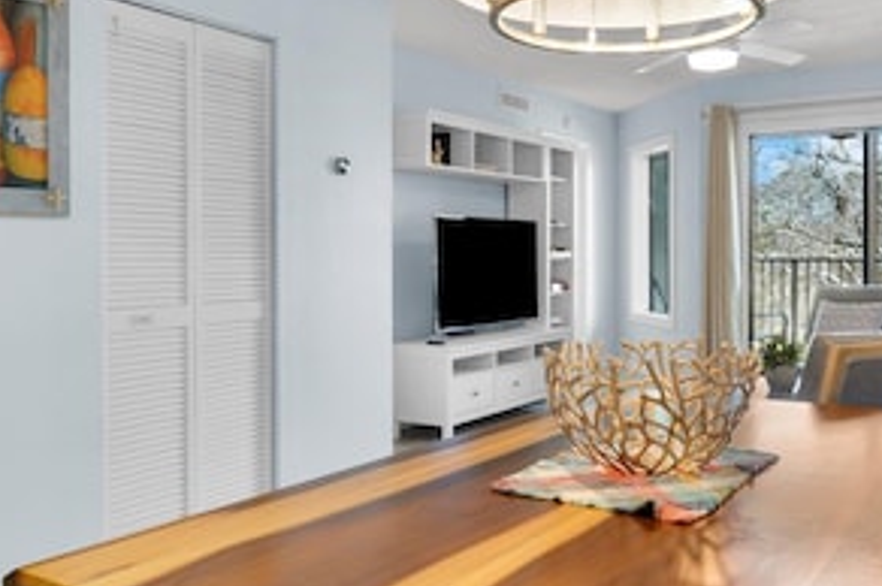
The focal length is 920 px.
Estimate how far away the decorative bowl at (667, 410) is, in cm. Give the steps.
Endpoints: (547, 387), (762, 388)
True size ≈ 31.8 cm
Size in the image = √((762 - 547)² + (388 - 387)²) = 215 px
Depth = focal length × true size / size in the image = 920 × 31.8 / 215 = 136.1 cm
